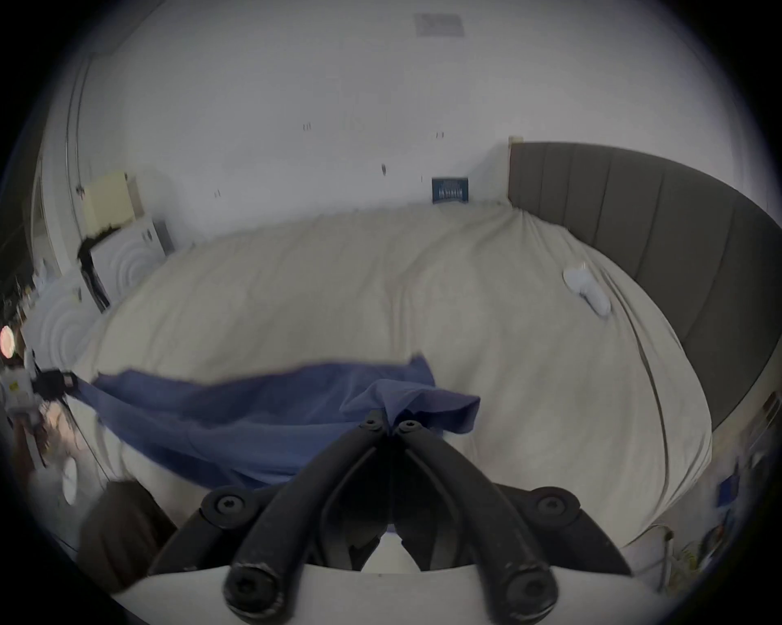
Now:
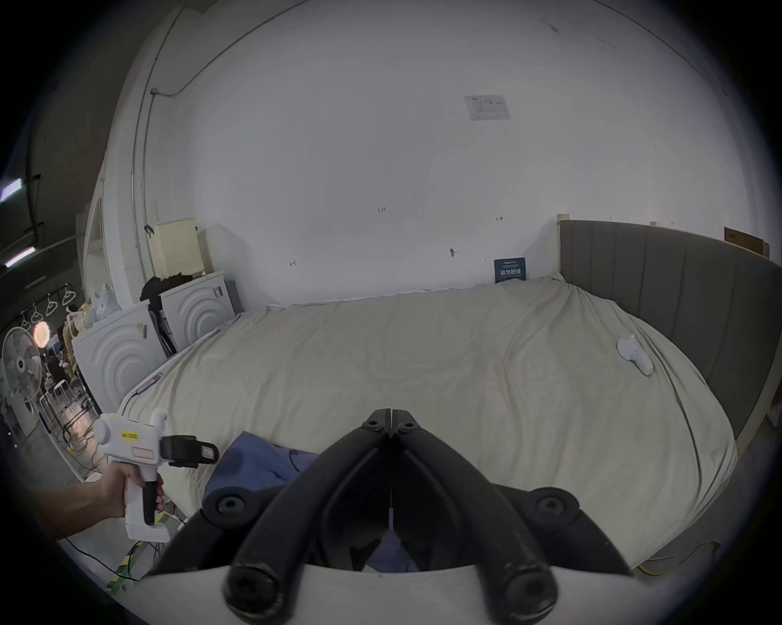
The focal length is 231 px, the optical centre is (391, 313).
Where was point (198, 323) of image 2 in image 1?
[129, 272]
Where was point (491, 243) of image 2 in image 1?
[429, 162]
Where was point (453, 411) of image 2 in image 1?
[322, 336]
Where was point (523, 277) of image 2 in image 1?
[465, 199]
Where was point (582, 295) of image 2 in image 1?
[527, 218]
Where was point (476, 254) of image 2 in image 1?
[412, 171]
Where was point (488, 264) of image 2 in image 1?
[425, 182]
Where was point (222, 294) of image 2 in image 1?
[151, 237]
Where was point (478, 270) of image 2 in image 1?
[413, 189]
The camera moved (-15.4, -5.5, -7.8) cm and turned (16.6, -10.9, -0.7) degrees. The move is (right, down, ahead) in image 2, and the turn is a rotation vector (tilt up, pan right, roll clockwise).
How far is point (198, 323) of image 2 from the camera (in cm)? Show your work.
Match in image 1: (129, 272)
Lens distortion: too large to triangulate
Estimated depth ≈ 118.8 cm
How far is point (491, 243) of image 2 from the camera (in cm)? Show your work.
Match in image 1: (429, 162)
Lens distortion: too large to triangulate
Estimated depth ≈ 111.9 cm
